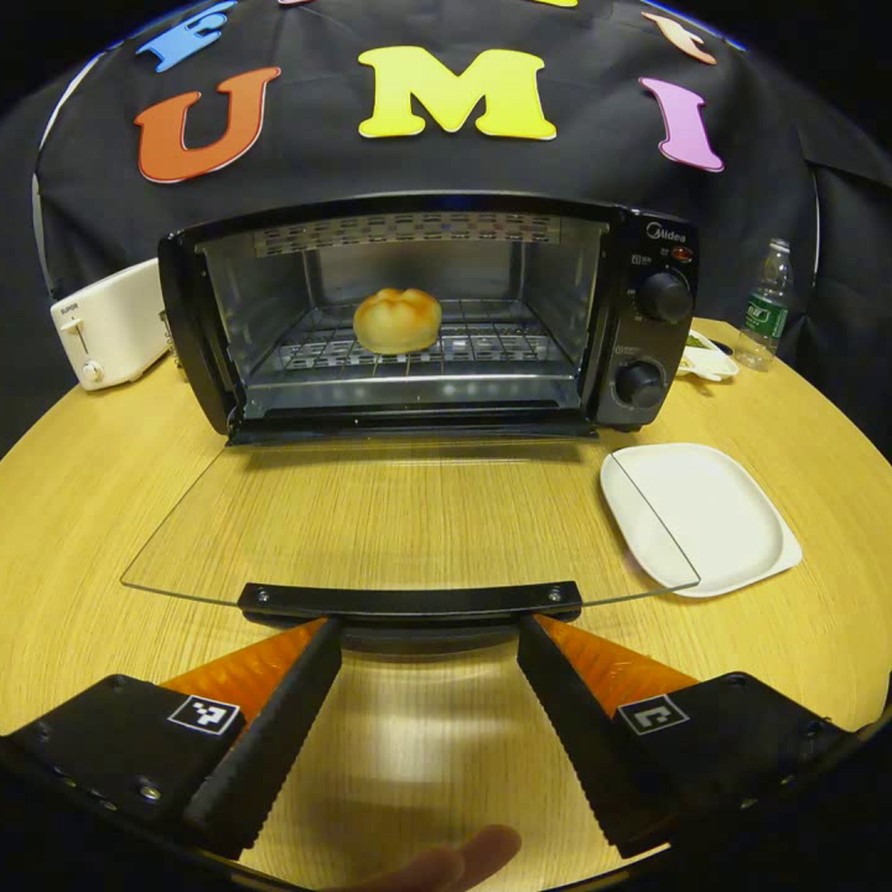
teleop here, will the bun fit between the pads at 5 in open?

Yes

Tell me the distance from the viewpoint to the black electric oven. A rough figure will do.

Around 10 in

How far away does the white plate located at (708, 512) sit from the point where this was shot? A rough figure will do.

Around 8 in

